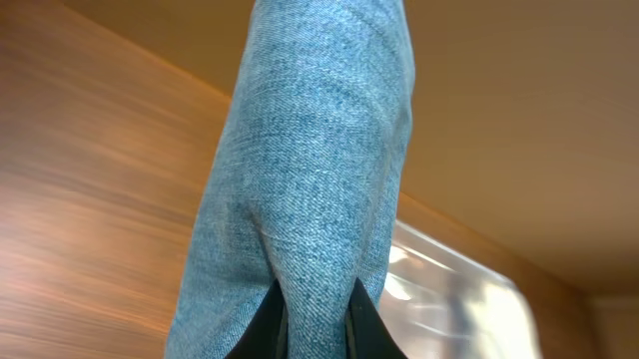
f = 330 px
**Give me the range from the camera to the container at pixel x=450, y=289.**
The container at pixel x=450, y=289 sits about 63.3 cm away.

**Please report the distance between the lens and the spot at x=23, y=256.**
Depth: 34.0 cm.

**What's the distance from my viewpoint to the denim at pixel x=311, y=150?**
Depth: 9.1 cm.

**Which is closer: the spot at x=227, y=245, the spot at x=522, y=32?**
The spot at x=227, y=245 is in front.

